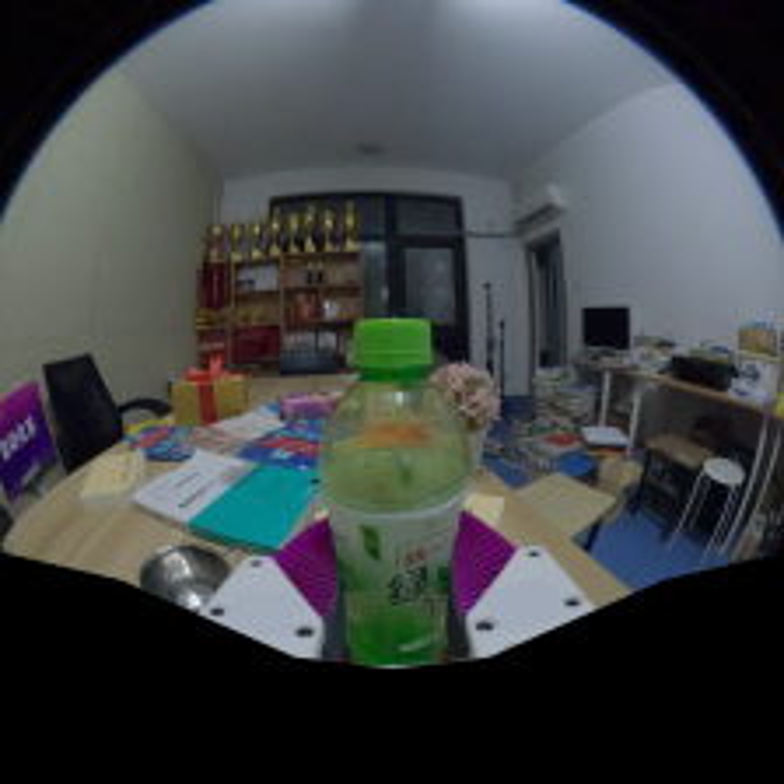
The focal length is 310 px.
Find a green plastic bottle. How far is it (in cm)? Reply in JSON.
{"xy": [397, 453], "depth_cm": 9.2}
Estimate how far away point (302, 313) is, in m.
2.833
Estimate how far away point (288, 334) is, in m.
3.023
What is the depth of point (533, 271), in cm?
344.8
